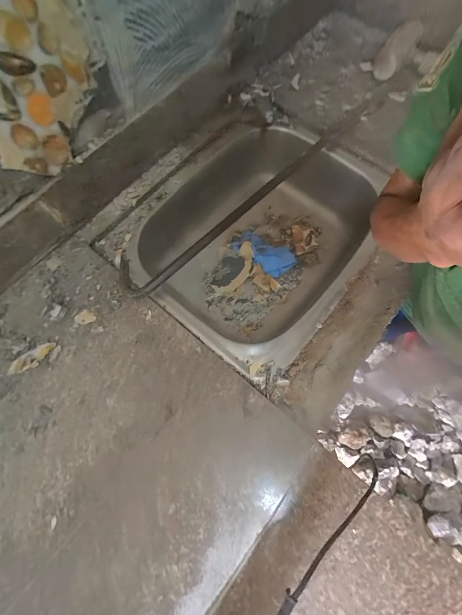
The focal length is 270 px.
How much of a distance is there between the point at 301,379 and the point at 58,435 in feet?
1.325

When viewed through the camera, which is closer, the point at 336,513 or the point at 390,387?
the point at 336,513

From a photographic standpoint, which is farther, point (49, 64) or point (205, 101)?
point (205, 101)

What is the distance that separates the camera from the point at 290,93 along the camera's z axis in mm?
657

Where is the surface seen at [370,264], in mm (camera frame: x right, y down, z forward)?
(280, -88, 536)

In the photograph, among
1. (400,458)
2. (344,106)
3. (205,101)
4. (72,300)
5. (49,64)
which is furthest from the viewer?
(400,458)

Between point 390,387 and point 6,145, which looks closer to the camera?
point 6,145

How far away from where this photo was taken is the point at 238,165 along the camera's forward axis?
668mm

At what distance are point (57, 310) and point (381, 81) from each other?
0.909 metres

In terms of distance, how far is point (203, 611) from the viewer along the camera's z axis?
35.6 cm

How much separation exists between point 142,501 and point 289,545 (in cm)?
22.2

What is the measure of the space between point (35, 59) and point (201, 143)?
34.0 centimetres

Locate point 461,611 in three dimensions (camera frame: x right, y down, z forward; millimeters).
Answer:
(308, 406, 355)

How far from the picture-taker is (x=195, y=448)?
0.413 m

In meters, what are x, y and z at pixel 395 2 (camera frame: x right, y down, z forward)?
(0.410, -0.762, 0.664)

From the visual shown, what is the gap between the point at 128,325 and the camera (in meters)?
0.475

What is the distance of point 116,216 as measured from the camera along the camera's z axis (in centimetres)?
55.1

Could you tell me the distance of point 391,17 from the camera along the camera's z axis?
67.7cm

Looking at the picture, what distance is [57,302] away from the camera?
18.99 inches

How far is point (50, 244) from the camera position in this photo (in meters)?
0.509

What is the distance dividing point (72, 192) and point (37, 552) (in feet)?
1.850

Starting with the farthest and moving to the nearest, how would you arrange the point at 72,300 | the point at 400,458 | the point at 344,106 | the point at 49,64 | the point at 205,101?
the point at 400,458 → the point at 344,106 → the point at 205,101 → the point at 72,300 → the point at 49,64

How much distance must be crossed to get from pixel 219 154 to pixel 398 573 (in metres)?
0.825
